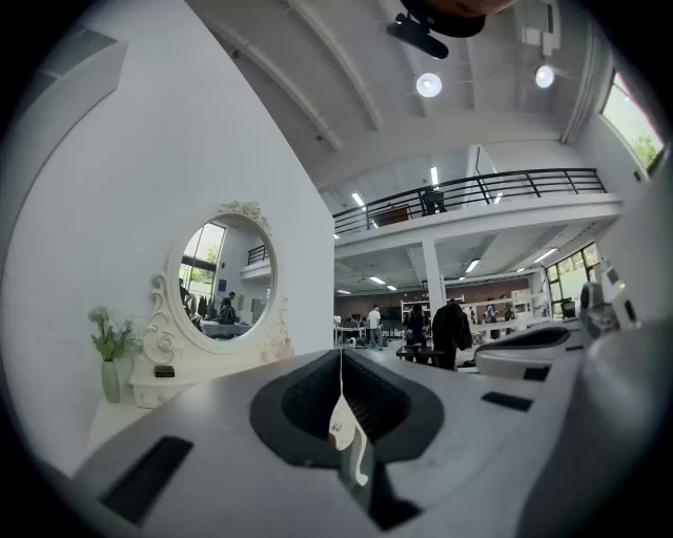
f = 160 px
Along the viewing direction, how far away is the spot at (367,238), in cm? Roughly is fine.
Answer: The estimated depth of the spot at (367,238) from the camera is 334 centimeters.
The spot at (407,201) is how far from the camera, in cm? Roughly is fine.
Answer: Relative to the camera, the spot at (407,201) sits at a depth of 334 centimeters.
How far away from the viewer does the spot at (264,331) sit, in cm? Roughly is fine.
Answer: Measured from the camera, the spot at (264,331) is 70 centimeters away.
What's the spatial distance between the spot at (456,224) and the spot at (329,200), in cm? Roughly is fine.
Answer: A string stretched from the spot at (456,224) to the spot at (329,200) would measure 440 centimeters.
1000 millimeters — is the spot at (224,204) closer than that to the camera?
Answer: yes
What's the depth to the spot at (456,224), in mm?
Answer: From where the picture was taken, the spot at (456,224) is about 2454 millimeters away.
